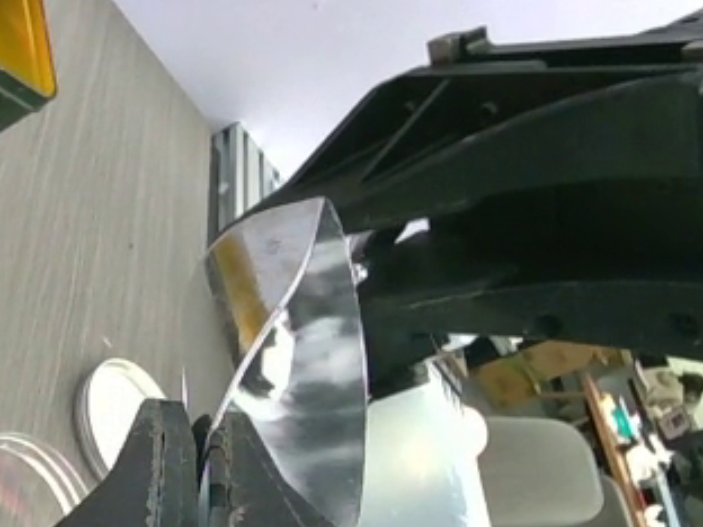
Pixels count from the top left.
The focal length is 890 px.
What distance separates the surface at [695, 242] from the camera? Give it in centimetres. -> Somewhere near 23.2 cm.
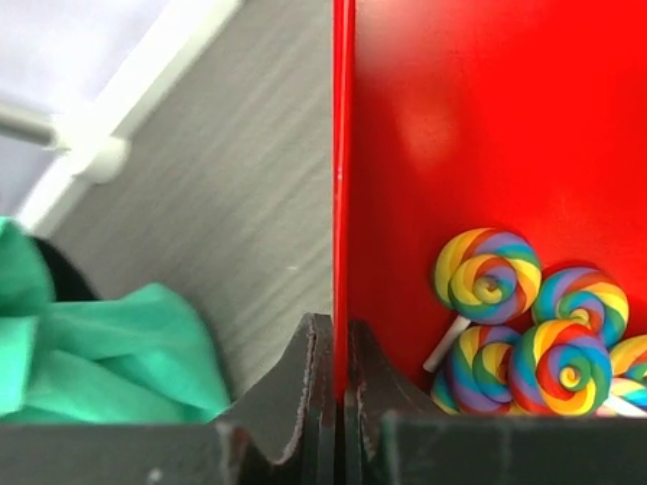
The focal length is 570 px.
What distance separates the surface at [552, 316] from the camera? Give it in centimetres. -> Somewhere near 14.2 cm.
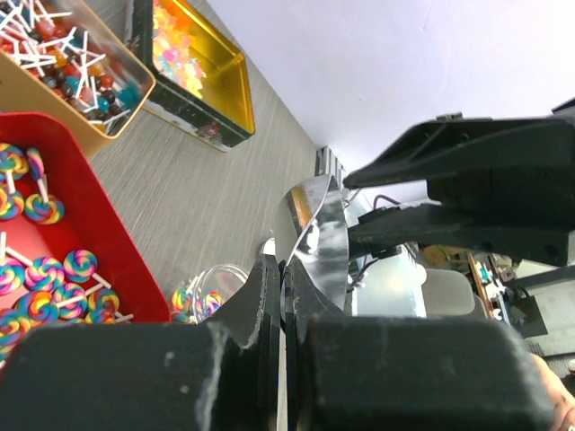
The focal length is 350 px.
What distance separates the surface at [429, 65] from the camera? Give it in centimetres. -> Somewhere near 72.4 cm.
